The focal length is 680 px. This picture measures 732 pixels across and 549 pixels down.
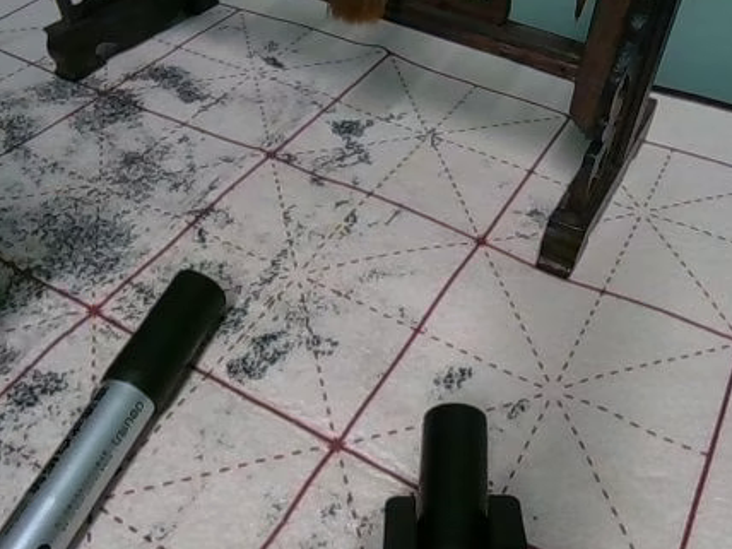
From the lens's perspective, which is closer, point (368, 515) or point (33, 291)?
point (368, 515)

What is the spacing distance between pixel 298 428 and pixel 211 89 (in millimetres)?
189

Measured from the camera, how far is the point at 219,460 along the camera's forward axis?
7.67 inches

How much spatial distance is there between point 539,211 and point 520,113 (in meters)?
0.067

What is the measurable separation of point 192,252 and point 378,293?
0.233 feet

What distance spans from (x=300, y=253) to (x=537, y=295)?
0.087m

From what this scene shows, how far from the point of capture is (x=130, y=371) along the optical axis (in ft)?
0.650

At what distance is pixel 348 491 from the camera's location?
0.186m

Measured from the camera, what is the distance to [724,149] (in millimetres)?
286

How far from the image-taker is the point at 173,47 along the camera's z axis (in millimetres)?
353

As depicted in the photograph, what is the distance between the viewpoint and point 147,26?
354mm

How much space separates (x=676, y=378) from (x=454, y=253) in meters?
0.088

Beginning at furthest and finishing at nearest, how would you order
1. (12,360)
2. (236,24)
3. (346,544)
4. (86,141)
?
1. (236,24)
2. (86,141)
3. (12,360)
4. (346,544)

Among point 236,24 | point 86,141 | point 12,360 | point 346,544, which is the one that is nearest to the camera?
point 346,544

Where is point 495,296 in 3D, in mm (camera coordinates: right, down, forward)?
(45, 8, 234)

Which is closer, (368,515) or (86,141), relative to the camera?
(368,515)

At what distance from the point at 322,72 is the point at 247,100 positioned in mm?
41

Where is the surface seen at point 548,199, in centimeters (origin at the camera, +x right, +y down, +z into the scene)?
(7.4, -3.0, 26.9)

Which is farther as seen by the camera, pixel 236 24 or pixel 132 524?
pixel 236 24

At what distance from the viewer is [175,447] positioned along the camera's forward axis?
198 mm

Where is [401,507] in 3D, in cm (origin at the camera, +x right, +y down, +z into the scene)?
(0.8, 5.5, 15.5)

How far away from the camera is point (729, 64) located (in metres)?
0.308

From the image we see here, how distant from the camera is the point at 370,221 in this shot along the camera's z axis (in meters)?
0.261
